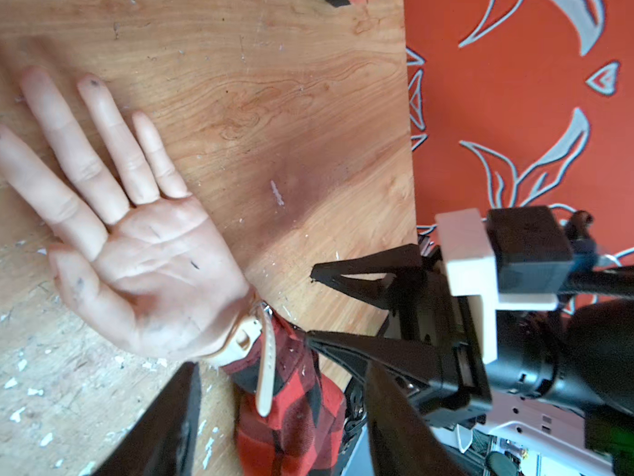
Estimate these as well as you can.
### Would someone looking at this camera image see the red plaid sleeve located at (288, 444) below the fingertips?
yes

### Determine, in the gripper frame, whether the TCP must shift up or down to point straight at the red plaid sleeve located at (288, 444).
down

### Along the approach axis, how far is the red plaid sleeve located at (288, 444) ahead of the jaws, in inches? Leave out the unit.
2.9

